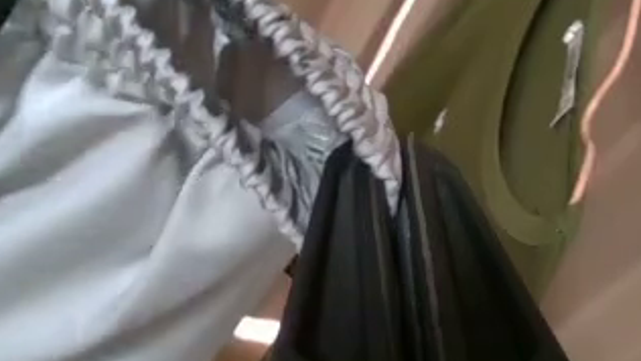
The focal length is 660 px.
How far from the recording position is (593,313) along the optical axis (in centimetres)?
72.9

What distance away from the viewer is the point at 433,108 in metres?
0.650

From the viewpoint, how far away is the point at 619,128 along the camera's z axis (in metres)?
0.585

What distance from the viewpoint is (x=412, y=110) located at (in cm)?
67.6

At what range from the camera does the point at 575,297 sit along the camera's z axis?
2.405 ft
